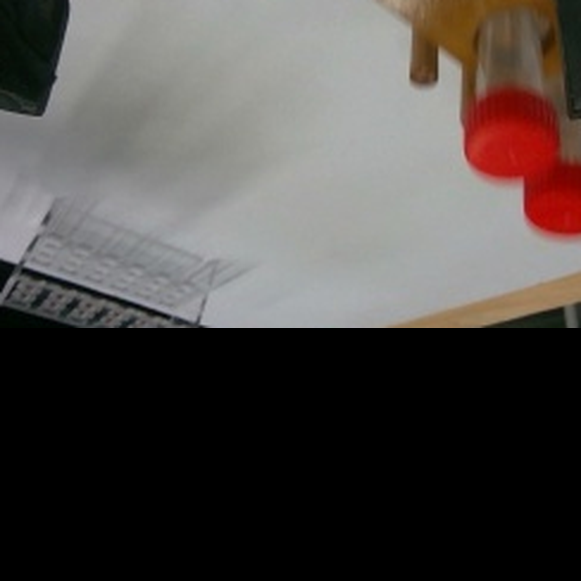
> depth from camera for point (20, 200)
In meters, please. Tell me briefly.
That's 0.485 m.
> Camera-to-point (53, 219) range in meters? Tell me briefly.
It's about 0.484 m away.
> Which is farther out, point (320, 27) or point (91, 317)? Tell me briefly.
Point (91, 317) sits farther back.
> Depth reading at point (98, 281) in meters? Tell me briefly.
It's about 0.560 m away.
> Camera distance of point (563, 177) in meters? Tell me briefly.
I'd estimate 0.121 m.
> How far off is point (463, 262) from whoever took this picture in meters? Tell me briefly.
Approximately 0.438 m.
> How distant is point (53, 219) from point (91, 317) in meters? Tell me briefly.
Approximately 0.091 m.
